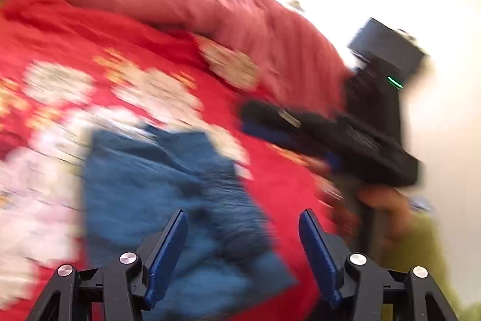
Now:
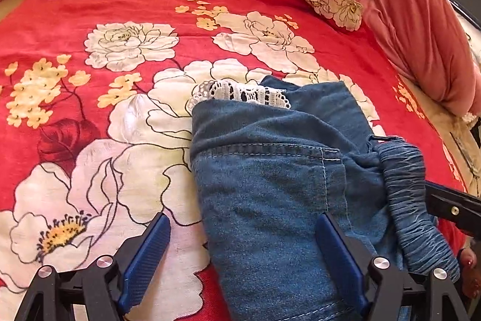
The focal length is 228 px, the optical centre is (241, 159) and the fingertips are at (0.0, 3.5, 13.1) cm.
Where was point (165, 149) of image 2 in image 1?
[66, 163]
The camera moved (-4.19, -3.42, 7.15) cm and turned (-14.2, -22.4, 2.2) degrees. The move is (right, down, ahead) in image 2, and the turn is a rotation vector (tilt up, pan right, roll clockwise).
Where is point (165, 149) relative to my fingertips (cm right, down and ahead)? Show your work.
Same point in image 1: (66, 163)
Lens distortion: too large to triangulate
Depth by eye ~ 14.7 cm
Right of the camera ~ -5.1 cm
Down from the camera ~ -0.6 cm
Offset = (right, down, depth) - fingertips = (-5.1, -0.6, 14.7) - (0.0, 3.5, 13.1) = (-5.1, -4.1, 1.6) cm
Would closing now pinch that exact spot? no
